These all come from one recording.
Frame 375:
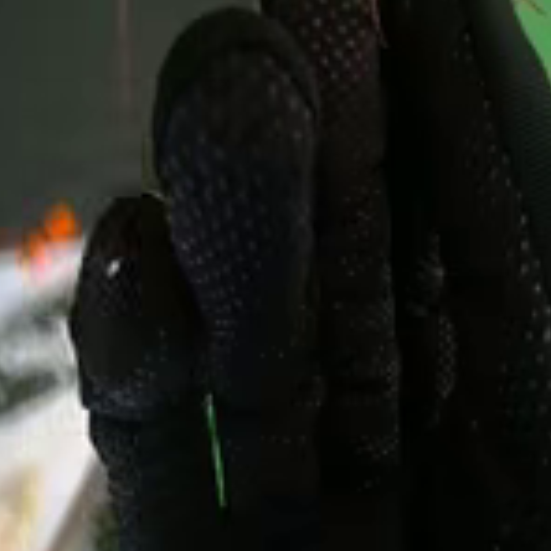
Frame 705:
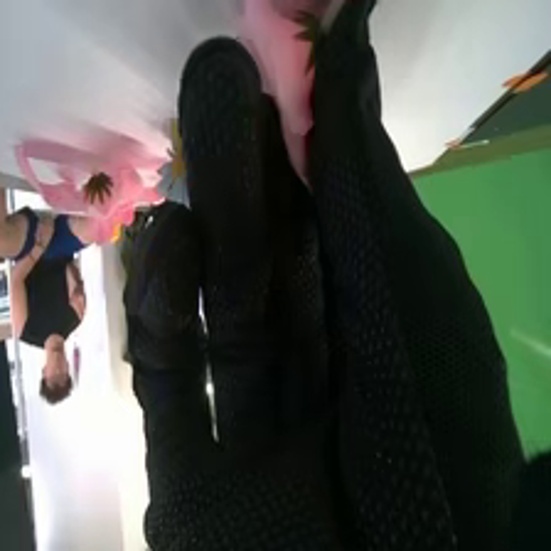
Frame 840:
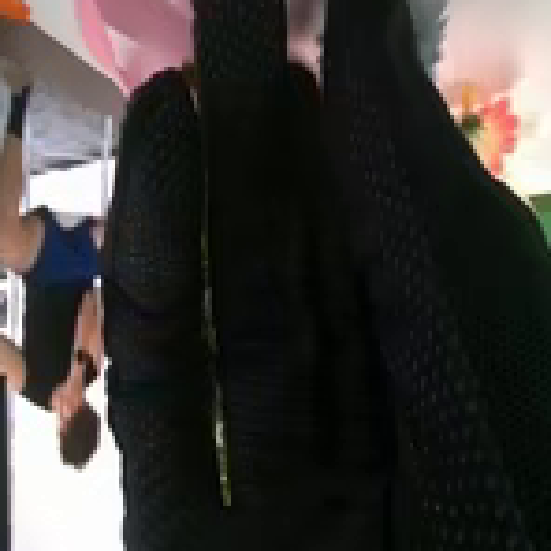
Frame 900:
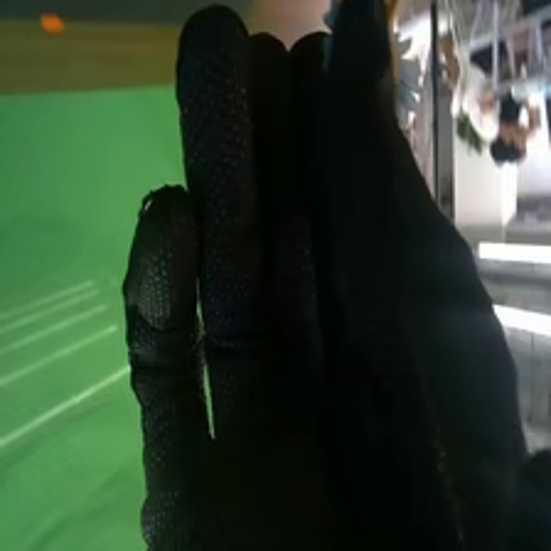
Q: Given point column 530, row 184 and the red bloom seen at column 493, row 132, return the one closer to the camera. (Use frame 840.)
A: the red bloom seen at column 493, row 132
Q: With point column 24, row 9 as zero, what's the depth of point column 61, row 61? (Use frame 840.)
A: 2.2 centimeters
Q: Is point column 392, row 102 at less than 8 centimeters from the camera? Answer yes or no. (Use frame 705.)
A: no
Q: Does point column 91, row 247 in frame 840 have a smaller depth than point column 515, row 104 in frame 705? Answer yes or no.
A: no
